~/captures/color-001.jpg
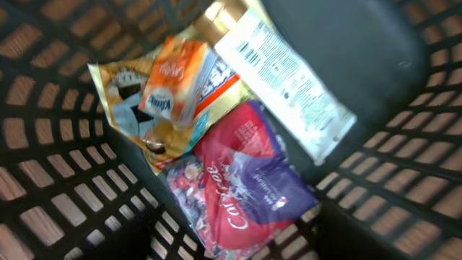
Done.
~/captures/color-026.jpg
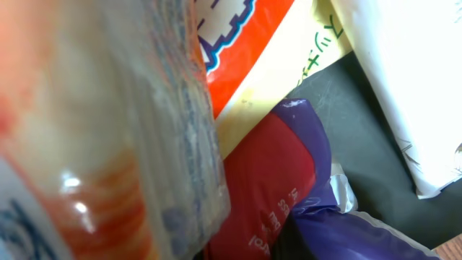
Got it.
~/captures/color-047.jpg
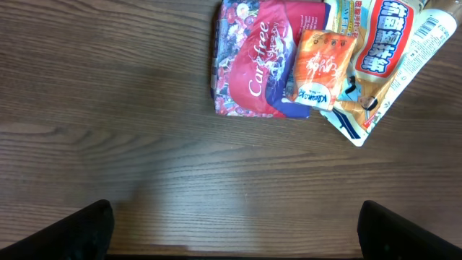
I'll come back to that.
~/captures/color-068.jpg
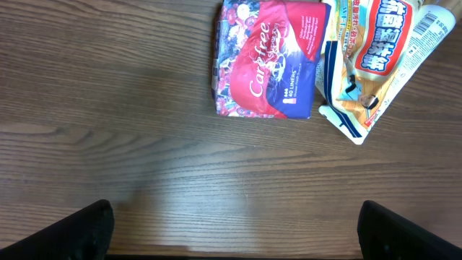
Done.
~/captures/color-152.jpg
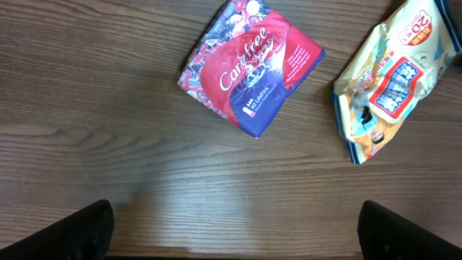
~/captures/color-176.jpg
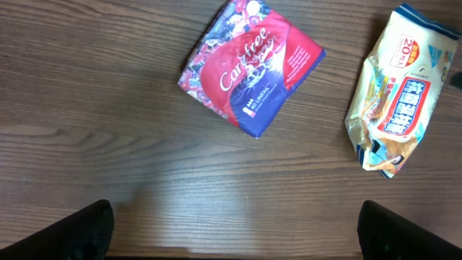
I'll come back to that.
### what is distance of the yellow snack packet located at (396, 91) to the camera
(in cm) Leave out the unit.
31.5

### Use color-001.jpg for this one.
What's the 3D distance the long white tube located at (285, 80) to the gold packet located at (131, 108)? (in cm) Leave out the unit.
15.5

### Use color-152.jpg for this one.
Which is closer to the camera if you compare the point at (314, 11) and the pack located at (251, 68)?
pack located at (251, 68)

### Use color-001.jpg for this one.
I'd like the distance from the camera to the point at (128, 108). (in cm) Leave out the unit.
22.8

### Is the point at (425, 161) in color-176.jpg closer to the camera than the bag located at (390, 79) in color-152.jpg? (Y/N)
N

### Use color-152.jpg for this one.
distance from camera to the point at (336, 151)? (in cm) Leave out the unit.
36.6

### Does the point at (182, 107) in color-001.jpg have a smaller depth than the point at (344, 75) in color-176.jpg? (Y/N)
Y

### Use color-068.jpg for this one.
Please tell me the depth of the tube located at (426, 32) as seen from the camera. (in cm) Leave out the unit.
28.4

